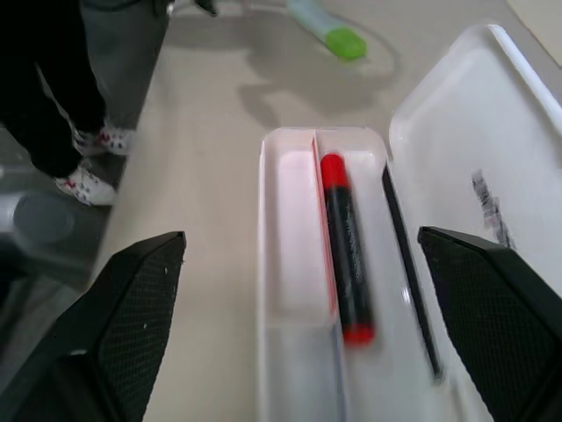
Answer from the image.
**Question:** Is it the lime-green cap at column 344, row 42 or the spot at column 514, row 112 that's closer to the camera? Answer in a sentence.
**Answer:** Between the lime-green cap at column 344, row 42 and the spot at column 514, row 112, the one that comes first in depth is the spot at column 514, row 112.

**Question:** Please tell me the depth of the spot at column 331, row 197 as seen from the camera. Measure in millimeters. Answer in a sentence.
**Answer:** The spot at column 331, row 197 is at a depth of 223 millimeters.

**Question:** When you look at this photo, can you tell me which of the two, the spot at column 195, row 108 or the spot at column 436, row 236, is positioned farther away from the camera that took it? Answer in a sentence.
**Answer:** Measured from the camera, the farther of the spot at column 195, row 108 and the spot at column 436, row 236 is the spot at column 195, row 108.

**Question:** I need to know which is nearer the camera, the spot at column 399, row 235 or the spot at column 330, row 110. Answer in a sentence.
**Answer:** Comparing the spot at column 399, row 235 and the spot at column 330, row 110, the smaller distance from the camera belongs to the spot at column 399, row 235.

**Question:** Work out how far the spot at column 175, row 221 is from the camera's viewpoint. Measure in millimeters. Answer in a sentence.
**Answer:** From where the picture was taken, the spot at column 175, row 221 is about 232 millimeters away.

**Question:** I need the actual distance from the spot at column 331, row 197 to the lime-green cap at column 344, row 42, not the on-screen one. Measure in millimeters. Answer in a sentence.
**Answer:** Measured in 3D, the distance from the spot at column 331, row 197 to the lime-green cap at column 344, row 42 is 187 millimeters.

